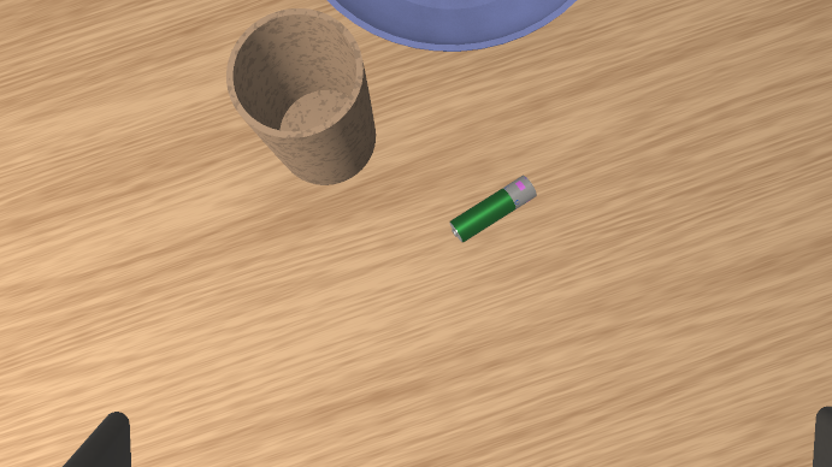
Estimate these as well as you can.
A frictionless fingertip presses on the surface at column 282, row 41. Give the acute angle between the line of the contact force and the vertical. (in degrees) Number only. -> 88
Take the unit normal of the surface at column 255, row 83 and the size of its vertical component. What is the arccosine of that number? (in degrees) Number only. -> 88
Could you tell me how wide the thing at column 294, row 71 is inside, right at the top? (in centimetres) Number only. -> 5.9
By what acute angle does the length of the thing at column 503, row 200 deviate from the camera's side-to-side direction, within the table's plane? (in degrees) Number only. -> 32
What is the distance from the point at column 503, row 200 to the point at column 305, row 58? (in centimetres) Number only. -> 13.4
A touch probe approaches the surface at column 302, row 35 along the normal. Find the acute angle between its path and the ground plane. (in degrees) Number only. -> 2
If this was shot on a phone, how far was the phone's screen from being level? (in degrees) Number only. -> 11
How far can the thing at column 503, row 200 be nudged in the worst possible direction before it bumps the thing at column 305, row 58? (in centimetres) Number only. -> 6.0
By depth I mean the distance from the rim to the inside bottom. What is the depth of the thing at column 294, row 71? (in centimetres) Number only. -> 9.3
